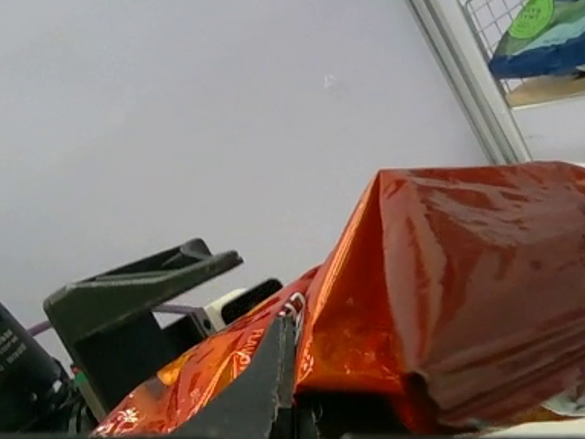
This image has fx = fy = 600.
1. Estimate depth: the spot at 220,161. Report lengths in centimeters.
approx. 82.0cm
2. Please give distance of the spot at 20,204 from the spot at 428,396. Report lengths in centimeters.
approx. 73.2cm
3. Which is closer to the camera if you compare the spot at 127,156 and the spot at 428,396?
the spot at 428,396
4. Is the spot at 20,204 or is the spot at 151,326 the farther one from the camera?
the spot at 20,204
5. Could you estimate how far the spot at 491,236 is from the camera (centimeters)?
approx. 11.5cm
6. distance camera the spot at 210,199
Report lengths in centimeters.
approx. 81.7cm
